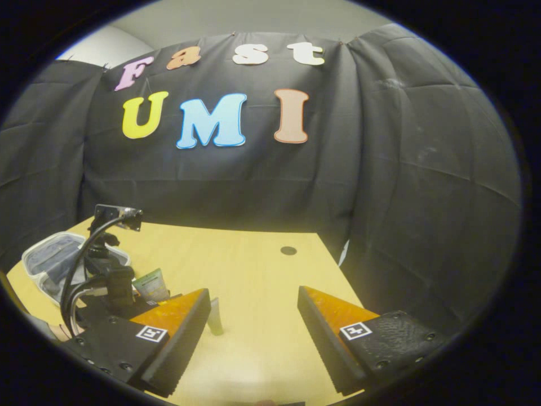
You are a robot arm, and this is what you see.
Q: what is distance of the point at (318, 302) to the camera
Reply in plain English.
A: The depth is 0.112 m.
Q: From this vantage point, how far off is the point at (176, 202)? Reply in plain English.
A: 0.809 m or so.
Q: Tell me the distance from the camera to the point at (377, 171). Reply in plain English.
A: Somewhere near 0.638 m.
